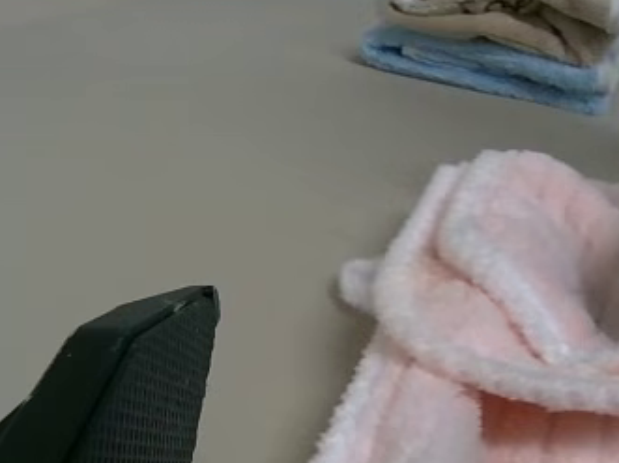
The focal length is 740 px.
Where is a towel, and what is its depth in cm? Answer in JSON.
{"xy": [483, 66], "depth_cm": 45.5}
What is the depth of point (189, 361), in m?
0.092
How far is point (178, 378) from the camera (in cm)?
8.8
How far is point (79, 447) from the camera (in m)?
0.064
